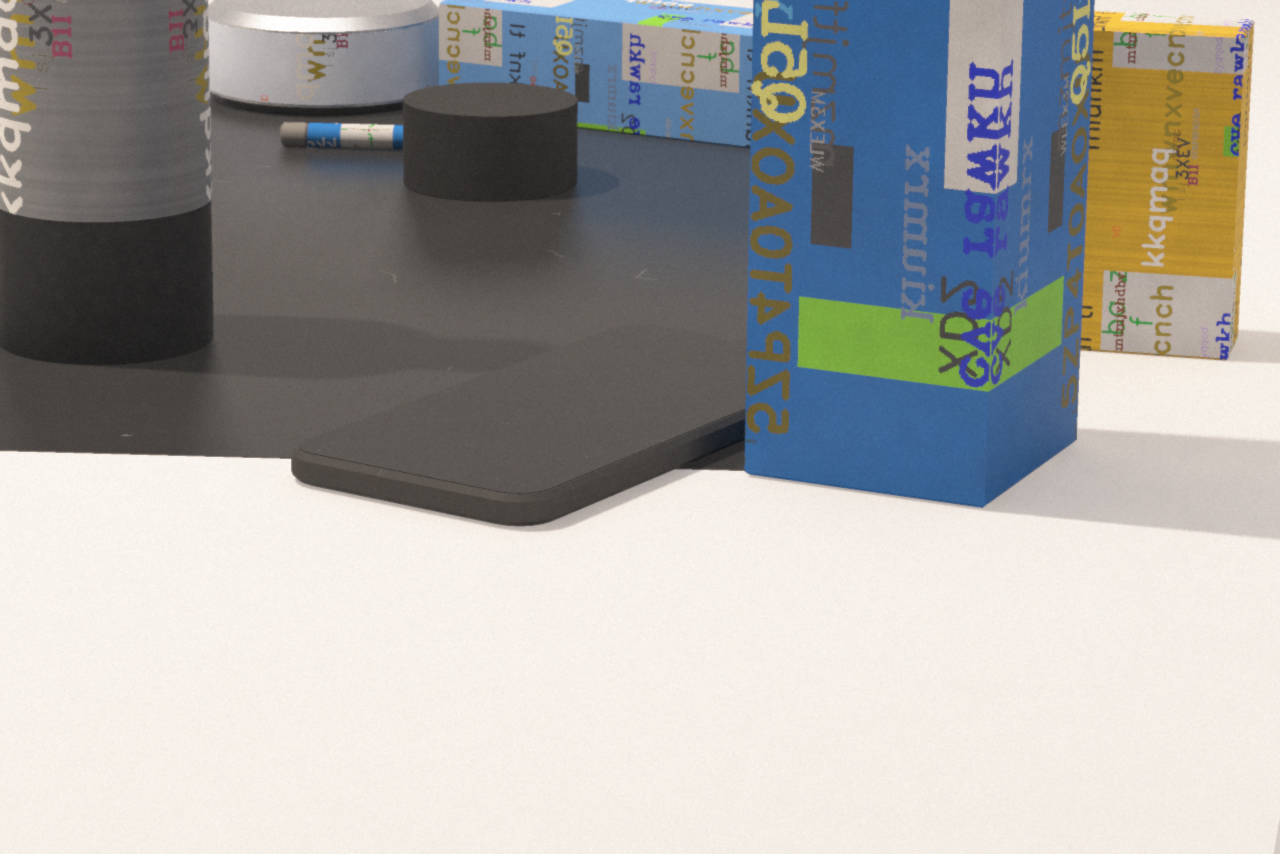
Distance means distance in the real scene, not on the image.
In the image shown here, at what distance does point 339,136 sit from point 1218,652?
1.858 feet

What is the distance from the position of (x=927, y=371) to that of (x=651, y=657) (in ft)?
0.461

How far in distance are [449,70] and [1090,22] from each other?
46.6 cm

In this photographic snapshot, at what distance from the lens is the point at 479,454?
3.340 ft

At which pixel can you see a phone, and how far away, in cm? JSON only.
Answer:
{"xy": [545, 429], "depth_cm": 104.0}

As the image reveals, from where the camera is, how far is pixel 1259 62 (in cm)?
158.0

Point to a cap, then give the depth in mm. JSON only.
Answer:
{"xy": [490, 141], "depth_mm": 1324}

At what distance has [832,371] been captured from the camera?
101.5cm

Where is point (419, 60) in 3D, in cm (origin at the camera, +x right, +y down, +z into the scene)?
(-7.8, -13.0, 146.8)

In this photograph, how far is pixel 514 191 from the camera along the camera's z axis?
1329 millimetres

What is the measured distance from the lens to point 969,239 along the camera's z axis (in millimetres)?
991

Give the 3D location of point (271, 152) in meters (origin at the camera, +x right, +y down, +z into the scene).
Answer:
(-0.125, -0.093, 1.399)

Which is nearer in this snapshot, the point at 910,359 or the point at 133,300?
the point at 910,359

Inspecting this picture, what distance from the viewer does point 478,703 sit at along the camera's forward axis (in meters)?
0.868

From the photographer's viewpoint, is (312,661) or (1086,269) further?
(1086,269)

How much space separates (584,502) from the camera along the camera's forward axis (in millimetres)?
1001

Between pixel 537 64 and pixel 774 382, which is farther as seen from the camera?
pixel 537 64

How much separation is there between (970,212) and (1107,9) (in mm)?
719

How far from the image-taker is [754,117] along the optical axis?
1007 mm
